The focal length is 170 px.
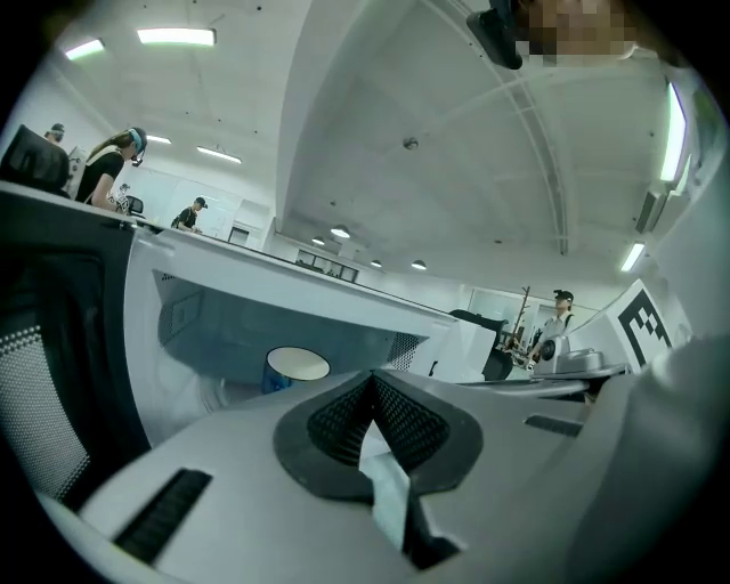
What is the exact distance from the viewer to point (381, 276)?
7124mm

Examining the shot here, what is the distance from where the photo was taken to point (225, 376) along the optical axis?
214 millimetres

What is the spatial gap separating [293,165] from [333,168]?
1438mm

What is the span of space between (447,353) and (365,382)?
167mm

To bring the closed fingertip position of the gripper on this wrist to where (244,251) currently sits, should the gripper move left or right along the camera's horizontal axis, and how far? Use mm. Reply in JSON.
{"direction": "left", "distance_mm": 93}

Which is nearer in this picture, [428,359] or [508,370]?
[428,359]

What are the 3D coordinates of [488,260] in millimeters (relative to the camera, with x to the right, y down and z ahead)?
(3655, -841, 4517)

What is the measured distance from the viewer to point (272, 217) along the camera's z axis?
416.0 centimetres

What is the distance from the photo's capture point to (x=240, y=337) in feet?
1.067

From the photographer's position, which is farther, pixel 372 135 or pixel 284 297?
pixel 372 135

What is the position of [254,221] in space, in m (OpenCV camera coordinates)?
(-3.006, -1.798, 3.991)

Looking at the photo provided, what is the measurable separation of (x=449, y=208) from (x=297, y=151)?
318.7cm

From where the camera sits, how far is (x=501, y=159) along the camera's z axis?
71.33 inches

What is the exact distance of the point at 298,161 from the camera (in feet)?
6.383

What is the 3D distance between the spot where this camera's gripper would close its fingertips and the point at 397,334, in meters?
0.153

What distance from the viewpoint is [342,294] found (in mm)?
144

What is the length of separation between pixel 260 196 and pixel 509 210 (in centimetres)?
590.7

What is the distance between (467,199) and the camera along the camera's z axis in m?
2.941

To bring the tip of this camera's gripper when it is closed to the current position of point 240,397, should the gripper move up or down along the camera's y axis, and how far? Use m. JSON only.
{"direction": "down", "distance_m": 0.104}

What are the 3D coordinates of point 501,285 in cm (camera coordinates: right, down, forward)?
(385.9, -8.2, 422.3)

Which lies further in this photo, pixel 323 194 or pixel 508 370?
pixel 323 194

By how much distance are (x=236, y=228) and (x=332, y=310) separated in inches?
205.89

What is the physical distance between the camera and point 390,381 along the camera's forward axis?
0.292 feet

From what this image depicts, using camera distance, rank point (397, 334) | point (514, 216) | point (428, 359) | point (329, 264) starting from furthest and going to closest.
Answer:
point (329, 264)
point (514, 216)
point (397, 334)
point (428, 359)

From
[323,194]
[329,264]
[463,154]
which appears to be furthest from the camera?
[329,264]

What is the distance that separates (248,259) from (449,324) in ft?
0.774

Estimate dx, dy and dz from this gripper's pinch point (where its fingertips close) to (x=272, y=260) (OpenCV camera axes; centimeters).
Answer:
(-7.6, -7.4, 0.4)
